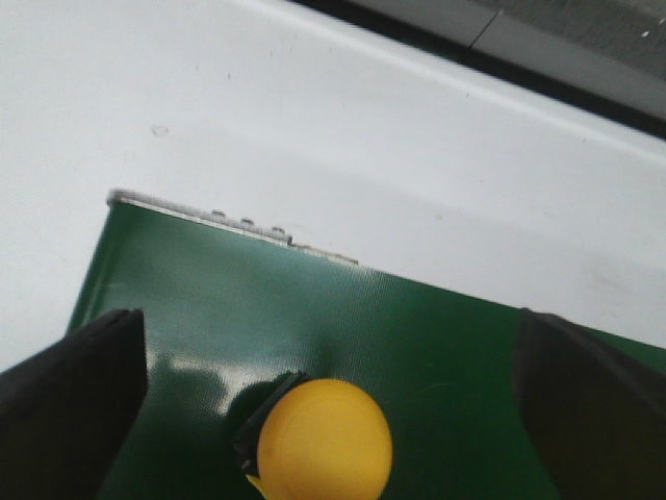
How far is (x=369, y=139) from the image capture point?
33.3 centimetres

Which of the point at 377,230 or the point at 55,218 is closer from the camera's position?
the point at 55,218

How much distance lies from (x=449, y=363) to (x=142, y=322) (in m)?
0.168

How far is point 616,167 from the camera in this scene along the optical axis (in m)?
0.377

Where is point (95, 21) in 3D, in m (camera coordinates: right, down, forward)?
(-0.142, -0.122, 0.306)

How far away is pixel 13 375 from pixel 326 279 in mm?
164

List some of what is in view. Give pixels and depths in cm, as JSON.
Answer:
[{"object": "belt", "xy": [437, 333], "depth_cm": 23.5}, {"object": "yellow button", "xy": [325, 441], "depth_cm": 14.5}]

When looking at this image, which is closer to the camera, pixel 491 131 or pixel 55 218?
pixel 55 218

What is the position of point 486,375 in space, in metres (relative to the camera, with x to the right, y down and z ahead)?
(0.070, 0.068, 0.235)

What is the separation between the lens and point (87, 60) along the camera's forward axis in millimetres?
297

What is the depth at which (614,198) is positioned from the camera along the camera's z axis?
367mm

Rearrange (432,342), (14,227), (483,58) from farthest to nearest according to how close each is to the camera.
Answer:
(483,58), (14,227), (432,342)

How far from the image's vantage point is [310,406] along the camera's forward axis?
14.9 cm

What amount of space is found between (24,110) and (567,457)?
0.981 ft

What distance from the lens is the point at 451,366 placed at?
0.761ft

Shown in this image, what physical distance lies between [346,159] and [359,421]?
20.1 cm

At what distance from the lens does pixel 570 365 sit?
83mm

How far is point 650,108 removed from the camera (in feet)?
1.250
